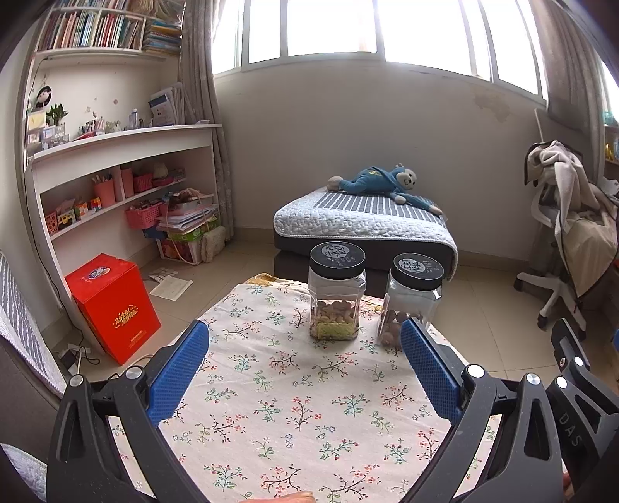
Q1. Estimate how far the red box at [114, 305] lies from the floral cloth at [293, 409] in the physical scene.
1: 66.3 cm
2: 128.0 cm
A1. 1: 66.3 cm

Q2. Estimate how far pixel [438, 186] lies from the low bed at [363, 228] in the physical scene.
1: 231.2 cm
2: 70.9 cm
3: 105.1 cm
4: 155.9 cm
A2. 2: 70.9 cm

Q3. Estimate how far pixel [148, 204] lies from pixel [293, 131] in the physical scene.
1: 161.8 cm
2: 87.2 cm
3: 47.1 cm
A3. 2: 87.2 cm

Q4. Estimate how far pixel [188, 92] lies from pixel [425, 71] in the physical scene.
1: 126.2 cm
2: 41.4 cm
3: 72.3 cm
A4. 1: 126.2 cm

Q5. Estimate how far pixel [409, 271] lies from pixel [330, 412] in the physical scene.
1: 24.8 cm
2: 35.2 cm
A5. 1: 24.8 cm

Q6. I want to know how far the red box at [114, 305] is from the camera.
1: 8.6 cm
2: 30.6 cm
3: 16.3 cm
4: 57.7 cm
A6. 4: 57.7 cm

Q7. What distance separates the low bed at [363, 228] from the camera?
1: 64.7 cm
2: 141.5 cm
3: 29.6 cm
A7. 1: 64.7 cm

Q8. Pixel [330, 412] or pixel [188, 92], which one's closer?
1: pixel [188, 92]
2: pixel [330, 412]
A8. 2: pixel [330, 412]

